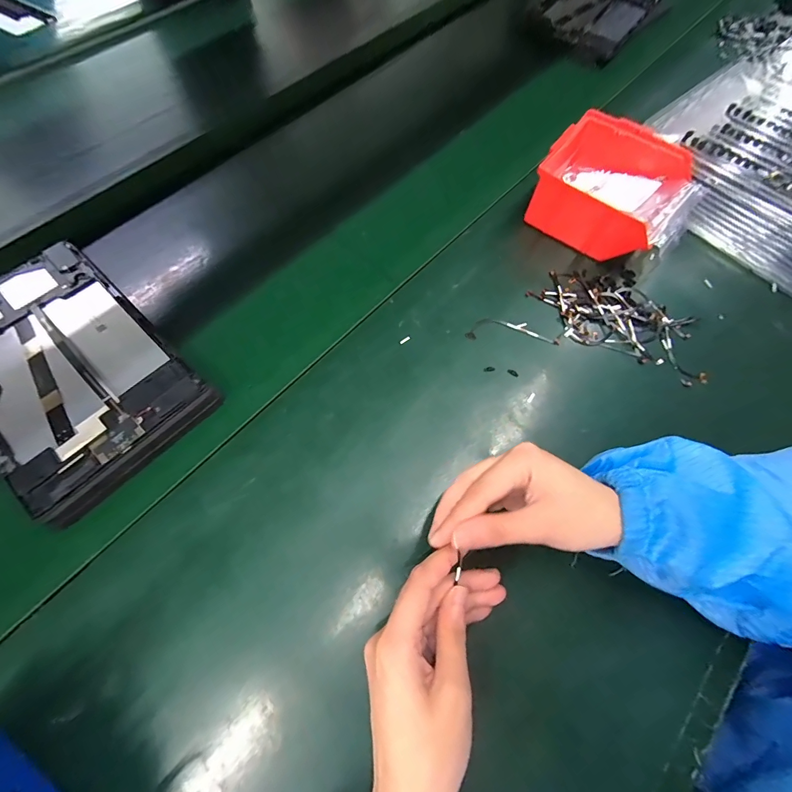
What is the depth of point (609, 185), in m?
0.390
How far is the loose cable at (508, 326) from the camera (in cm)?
39.2
